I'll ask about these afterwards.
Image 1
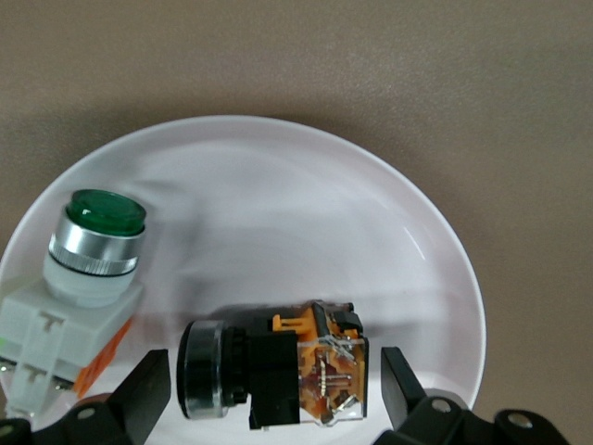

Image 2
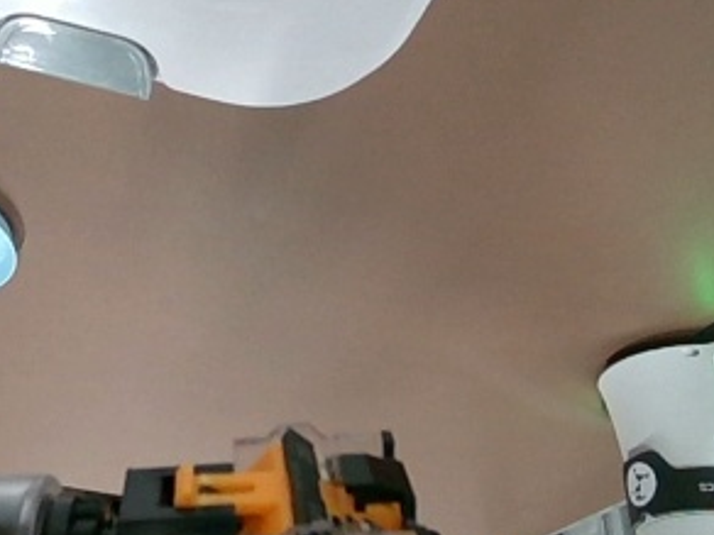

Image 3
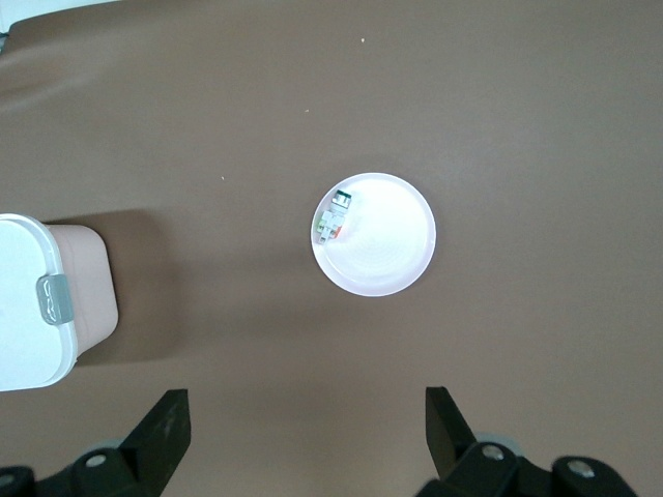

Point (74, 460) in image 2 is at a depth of 121.2 cm.
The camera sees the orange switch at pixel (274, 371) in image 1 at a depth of 12.4 cm.
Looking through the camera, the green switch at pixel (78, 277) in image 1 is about 11.1 cm away.
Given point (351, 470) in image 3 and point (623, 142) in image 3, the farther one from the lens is point (351, 470) in image 3.
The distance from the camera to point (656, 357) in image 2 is 86.6 cm.
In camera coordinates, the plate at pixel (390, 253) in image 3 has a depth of 60.9 cm.
